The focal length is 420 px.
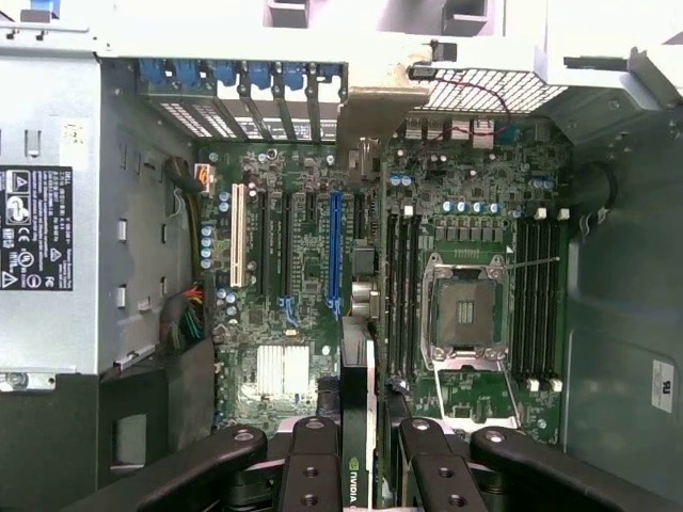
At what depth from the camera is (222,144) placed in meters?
0.36

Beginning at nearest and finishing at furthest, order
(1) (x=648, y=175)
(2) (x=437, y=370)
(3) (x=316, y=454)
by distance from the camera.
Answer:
(3) (x=316, y=454), (1) (x=648, y=175), (2) (x=437, y=370)

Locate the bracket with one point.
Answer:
(378, 101)

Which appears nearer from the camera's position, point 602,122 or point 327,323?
point 602,122

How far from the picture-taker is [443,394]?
370mm

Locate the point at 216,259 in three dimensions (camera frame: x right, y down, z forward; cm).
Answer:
(-10.7, -0.1, 36.0)

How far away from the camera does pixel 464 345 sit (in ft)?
1.21

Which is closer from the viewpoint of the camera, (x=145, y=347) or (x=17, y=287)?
(x=17, y=287)

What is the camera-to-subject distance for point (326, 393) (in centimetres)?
13.6

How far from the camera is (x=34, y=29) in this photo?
0.21 meters

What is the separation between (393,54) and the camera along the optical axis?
8.34 inches

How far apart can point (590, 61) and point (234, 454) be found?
0.27 meters

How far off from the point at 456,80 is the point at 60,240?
243 mm

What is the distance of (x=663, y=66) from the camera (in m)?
0.22

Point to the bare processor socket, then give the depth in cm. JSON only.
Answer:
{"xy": [463, 308], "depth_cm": 36.8}

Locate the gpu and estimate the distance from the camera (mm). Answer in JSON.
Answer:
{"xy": [358, 385], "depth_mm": 129}

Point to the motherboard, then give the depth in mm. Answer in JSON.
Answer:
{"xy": [288, 308], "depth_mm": 352}

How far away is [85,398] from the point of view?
8.53 inches

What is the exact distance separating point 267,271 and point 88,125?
18.0 centimetres

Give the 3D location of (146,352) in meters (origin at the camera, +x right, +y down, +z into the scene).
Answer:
(-0.126, 0.059, 0.270)

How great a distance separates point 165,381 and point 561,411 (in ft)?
1.09
